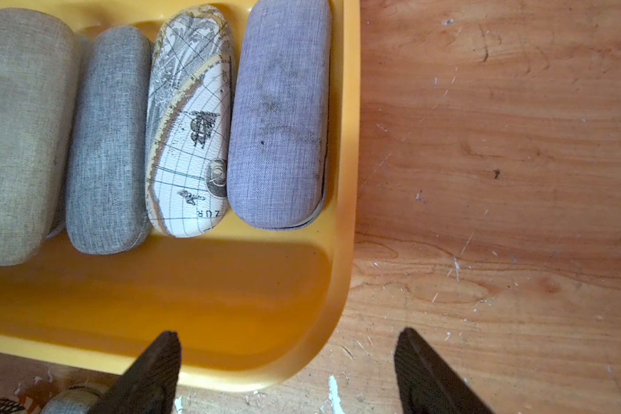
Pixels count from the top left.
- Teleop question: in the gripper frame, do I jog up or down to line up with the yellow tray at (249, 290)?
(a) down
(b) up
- a
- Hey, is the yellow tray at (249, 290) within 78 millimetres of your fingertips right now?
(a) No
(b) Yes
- a
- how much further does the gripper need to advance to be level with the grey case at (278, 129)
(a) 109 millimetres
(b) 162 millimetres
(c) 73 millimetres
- a
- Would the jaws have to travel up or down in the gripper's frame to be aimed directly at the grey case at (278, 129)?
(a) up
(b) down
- a
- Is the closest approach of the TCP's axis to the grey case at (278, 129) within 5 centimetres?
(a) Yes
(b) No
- a
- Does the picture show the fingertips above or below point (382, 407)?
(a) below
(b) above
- b
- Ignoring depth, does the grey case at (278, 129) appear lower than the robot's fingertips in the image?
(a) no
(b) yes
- a
